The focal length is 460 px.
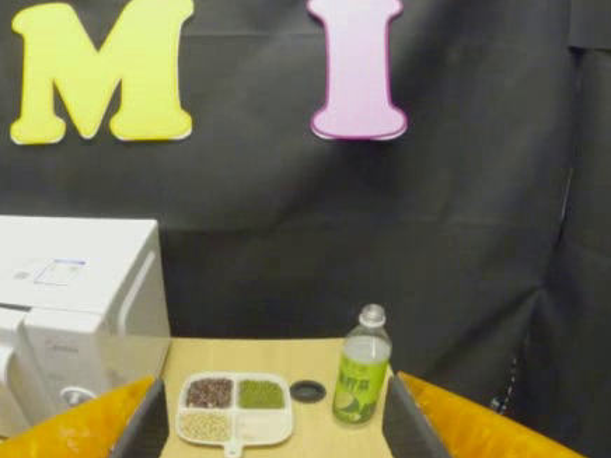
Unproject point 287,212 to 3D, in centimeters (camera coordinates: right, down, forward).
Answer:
(-3.0, -3.3, 78.9)

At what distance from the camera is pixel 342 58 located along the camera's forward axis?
70.5 centimetres

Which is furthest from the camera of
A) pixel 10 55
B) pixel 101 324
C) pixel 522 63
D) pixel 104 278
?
pixel 522 63

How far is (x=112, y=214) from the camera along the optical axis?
76.5cm

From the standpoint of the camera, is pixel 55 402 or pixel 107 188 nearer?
pixel 55 402

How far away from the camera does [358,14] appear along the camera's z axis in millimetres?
680

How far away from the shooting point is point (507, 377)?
97.6 centimetres

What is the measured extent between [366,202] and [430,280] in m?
0.228

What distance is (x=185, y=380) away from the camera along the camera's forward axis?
2.053 ft

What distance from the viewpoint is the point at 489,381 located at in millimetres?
973

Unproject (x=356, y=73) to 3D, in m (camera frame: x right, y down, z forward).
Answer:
(0.091, -0.296, 0.716)

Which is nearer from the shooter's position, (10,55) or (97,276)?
(97,276)

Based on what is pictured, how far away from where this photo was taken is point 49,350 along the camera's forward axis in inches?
14.27

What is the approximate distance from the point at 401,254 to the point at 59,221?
0.599m

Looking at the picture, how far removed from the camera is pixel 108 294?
425 millimetres

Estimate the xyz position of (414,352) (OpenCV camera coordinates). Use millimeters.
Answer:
(236, 299, 915)

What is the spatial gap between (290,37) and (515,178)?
1.667ft

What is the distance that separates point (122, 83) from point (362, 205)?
49.0 centimetres

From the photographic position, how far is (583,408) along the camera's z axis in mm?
713

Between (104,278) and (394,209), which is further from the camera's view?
(394,209)

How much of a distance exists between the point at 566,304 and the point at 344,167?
1.848 feet

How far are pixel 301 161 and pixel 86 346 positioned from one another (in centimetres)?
50.5

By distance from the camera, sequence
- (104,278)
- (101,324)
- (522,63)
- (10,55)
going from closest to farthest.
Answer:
(101,324), (104,278), (10,55), (522,63)
